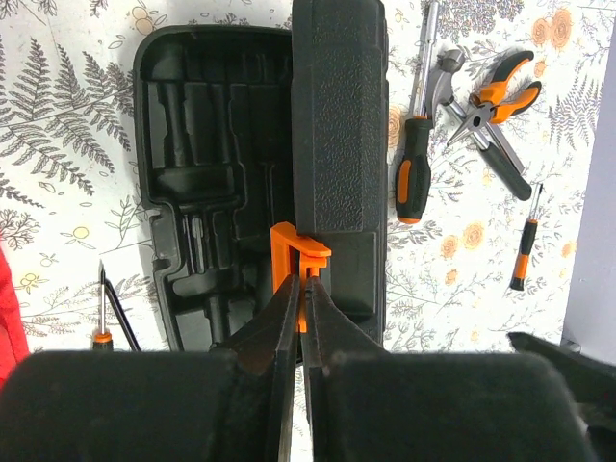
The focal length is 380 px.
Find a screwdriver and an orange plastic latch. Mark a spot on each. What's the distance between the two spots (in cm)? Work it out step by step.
Screwdriver: pixel (526, 241), depth ≈ 48.5 cm
Orange plastic latch: pixel (313, 252), depth ≈ 14.5 cm
Difference across the image ≈ 28.2 cm
Depth difference = 48.5 - 14.5 = 34.0 cm
Total distance = √(difference across the image² + depth difference²) = √(28.2² + 34.0²) = 44.2 cm
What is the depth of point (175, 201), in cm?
25.0
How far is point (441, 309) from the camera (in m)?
0.441
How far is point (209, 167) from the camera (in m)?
0.254
